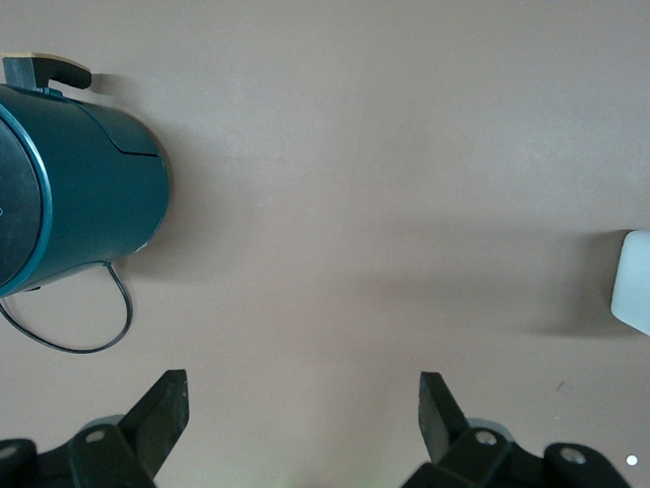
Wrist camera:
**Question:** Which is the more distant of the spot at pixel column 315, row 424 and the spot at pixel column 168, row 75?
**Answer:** The spot at pixel column 315, row 424.

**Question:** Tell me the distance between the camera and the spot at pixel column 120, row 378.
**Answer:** 66.2 centimeters.

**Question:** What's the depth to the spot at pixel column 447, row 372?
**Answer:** 64.3 centimeters.

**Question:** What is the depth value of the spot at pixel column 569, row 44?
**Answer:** 55.1 centimeters.

